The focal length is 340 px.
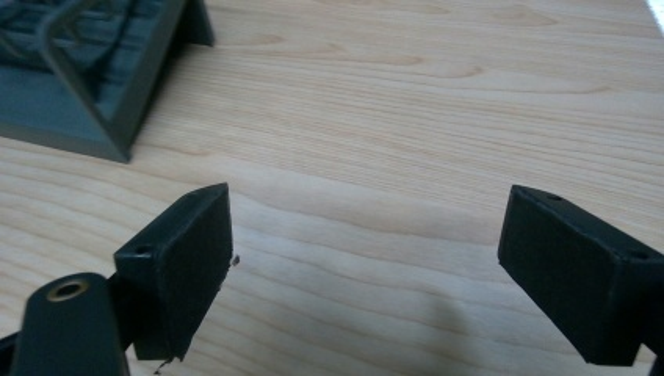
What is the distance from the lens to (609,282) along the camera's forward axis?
0.062 metres

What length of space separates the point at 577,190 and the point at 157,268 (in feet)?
0.524

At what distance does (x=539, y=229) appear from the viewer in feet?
0.260

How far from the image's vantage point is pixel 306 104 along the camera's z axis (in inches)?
6.85

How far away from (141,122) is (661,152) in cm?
24.6

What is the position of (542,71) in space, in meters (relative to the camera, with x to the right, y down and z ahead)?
(0.118, -0.065, 0.189)

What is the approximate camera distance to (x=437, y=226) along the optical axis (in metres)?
0.135

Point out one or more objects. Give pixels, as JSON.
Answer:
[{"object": "basket", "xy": [86, 86]}]

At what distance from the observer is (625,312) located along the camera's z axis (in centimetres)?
6.2

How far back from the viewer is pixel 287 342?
0.111m

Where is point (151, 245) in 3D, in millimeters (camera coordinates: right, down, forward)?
(-34, 11, 64)

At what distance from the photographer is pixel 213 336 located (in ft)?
0.369

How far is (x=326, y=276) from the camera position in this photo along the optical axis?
124 mm

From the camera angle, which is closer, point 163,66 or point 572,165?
point 572,165

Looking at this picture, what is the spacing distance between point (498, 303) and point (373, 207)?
56 mm

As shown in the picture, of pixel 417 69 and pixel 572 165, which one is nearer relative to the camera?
pixel 572 165

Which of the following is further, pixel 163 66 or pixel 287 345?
pixel 163 66

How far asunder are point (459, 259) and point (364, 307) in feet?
0.133
